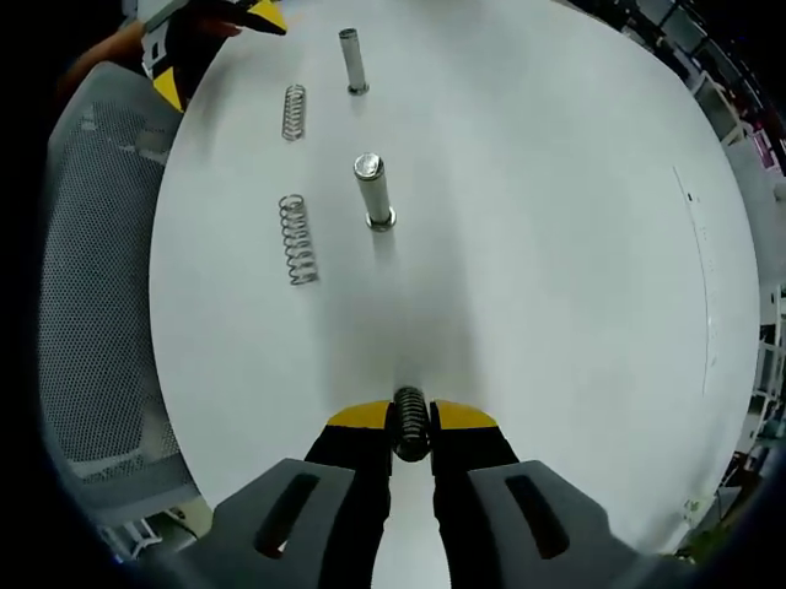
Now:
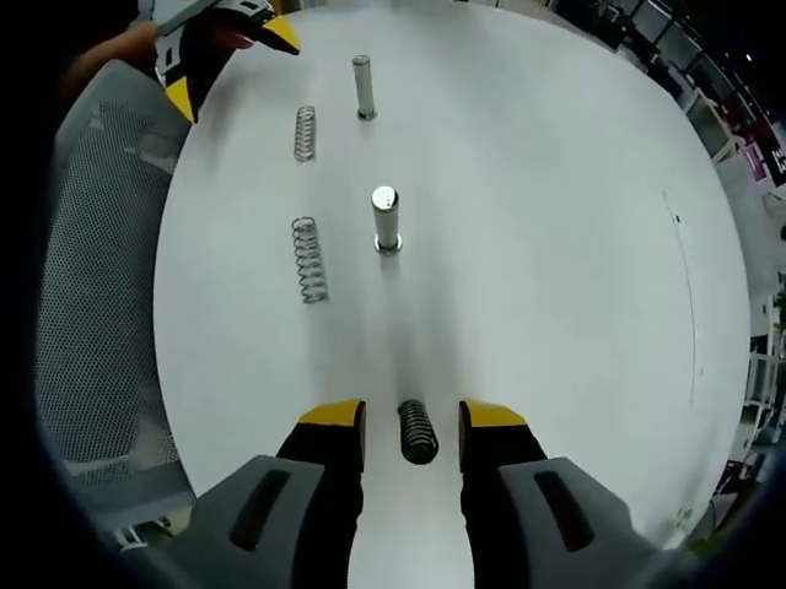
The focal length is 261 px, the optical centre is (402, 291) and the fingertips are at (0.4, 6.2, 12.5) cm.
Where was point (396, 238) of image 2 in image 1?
[388, 212]
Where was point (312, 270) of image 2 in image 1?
[300, 250]
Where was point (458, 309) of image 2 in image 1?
[459, 289]
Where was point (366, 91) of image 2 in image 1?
[356, 65]
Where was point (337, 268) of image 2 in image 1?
[327, 247]
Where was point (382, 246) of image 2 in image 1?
[374, 221]
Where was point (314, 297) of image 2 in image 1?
[302, 278]
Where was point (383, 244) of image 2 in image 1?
[375, 219]
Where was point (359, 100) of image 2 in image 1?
[349, 75]
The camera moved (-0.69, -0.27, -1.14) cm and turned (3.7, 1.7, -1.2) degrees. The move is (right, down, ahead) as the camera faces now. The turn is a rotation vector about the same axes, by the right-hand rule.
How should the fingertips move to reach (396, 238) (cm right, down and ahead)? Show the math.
In image 1: (388, 212)
Lens distortion: small
Corrected for the turn = (388, 212) rotated by (-3.7, -1.7, 1.2) degrees = (382, 230)
Disparity in x = 382 - 396 = -14 px
Pixels from centre = 382 - 402 = -20 px
Depth = (focal length * move right - pixels from centre * move ahead) / disparity = (261 * (-0.69) - (-20) * (-1.14)) / (-14) = (-180.09 - 22.8) / (-14) = -202.89 / (-14) = 14.5 cm
Right of the camera = (x - centre x) * depth / focal length = (396 - 402) * 14.5 / 261 = -0.3 cm
Down from the camera = (y - centre y) * depth / focal length = (238 - 291) * 14.5 / 261 = -2.9 cm
Offset = (right, down, depth) - fingertips = (-0.3, -2.9, 14.5) - (0.4, 6.2, 12.5) = (-0.7, -9.1, 2.0) cm
Is that point where the fingertips would close? no
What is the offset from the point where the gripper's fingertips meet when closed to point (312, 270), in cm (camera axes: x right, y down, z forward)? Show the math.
In image 1: (300, 250)
Lens distortion: too large to triangulate
Estimated depth: about 15.3 cm
Right of the camera: about -5.5 cm
Down from the camera: about -1.3 cm
Offset = (right, down, depth) - fingertips = (-5.5, -1.3, 15.3) - (0.4, 6.2, 12.5) = (-5.9, -7.5, 2.8) cm
Is that point where the fingertips would close? no
